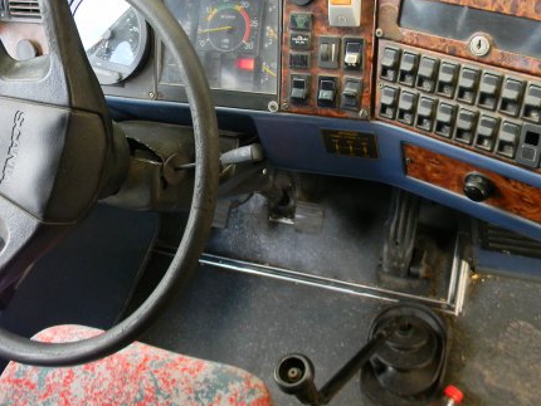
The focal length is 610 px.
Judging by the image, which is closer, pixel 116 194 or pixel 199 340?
pixel 116 194

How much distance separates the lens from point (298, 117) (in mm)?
1160

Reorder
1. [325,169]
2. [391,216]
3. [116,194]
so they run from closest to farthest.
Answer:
1. [116,194]
2. [325,169]
3. [391,216]

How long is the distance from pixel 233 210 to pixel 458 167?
0.94m

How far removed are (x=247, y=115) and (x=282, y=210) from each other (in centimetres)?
69

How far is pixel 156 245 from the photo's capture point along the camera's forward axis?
1.97 metres

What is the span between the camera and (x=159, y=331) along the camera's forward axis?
1821 millimetres

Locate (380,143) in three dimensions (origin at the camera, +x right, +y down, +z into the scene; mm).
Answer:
(212, -114, 1172)

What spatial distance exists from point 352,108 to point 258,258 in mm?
840

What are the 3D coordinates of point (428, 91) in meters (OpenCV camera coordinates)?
(0.26, -0.19, 1.01)

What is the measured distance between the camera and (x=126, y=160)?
1.00 metres

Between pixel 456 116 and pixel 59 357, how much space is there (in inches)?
27.8

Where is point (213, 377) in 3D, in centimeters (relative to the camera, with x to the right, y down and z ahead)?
(-10, 32, 112)

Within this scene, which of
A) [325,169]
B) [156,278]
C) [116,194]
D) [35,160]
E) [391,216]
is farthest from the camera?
[156,278]

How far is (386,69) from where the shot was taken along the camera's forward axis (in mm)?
1038

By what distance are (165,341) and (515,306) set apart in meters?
0.98

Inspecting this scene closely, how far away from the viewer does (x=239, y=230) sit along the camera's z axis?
6.22 ft

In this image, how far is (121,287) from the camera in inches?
73.3

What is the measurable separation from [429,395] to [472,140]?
751mm

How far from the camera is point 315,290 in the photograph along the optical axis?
174cm

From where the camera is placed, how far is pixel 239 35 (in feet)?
3.78

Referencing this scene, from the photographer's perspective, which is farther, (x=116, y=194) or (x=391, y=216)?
(x=391, y=216)

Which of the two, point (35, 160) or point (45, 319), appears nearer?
point (35, 160)
